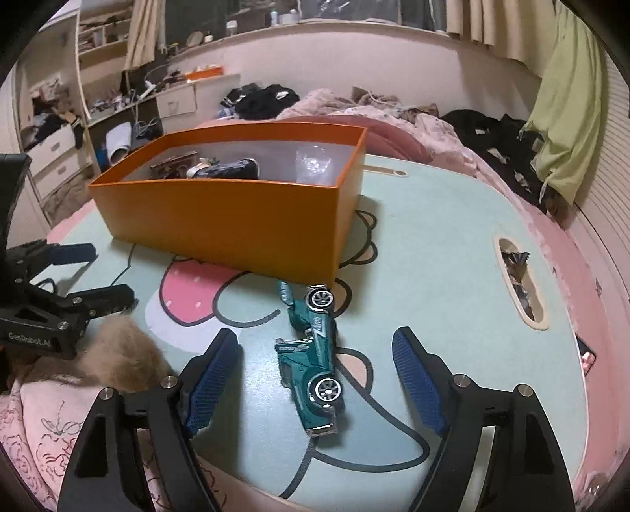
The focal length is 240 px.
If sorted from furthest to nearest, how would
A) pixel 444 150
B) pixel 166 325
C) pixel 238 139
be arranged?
pixel 444 150 > pixel 238 139 > pixel 166 325

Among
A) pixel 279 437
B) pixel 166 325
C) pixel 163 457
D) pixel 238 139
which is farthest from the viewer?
pixel 238 139

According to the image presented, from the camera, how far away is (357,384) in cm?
11.1

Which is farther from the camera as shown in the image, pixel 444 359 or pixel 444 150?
pixel 444 150

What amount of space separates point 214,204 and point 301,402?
4.54 inches

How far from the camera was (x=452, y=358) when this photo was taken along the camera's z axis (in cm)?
11.5

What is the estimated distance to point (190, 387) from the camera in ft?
0.242

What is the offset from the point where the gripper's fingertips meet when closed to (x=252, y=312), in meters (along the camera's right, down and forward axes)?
(-0.033, -0.017, 0.014)

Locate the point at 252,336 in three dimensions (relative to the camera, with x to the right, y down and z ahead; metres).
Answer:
(-0.030, 0.032, 0.133)

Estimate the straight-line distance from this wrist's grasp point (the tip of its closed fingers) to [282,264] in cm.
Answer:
5.3

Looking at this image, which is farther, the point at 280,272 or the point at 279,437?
the point at 280,272

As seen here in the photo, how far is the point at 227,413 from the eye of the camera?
0.338 feet

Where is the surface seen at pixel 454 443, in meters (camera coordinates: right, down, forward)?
(0.040, 0.044, 0.045)

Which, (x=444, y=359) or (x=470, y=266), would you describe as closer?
(x=444, y=359)

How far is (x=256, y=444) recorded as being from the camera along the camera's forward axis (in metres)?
0.093

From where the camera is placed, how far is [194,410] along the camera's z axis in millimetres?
67

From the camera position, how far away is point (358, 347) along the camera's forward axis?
12.6 cm

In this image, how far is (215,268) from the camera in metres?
0.170

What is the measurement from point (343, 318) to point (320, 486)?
0.093 metres

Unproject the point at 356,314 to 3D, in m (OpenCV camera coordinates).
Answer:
(0.031, 0.020, 0.140)

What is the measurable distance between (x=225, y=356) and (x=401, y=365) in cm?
8.3

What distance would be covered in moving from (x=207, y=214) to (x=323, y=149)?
0.128 m

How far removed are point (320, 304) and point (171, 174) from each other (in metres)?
0.216

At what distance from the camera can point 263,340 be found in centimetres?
13.1

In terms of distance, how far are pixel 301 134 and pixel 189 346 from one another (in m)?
0.203

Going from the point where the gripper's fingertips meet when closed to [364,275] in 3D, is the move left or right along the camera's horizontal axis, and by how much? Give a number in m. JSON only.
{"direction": "right", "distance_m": 0.039}

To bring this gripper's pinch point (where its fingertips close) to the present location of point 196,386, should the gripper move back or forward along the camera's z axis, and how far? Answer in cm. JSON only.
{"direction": "back", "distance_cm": 5.4}
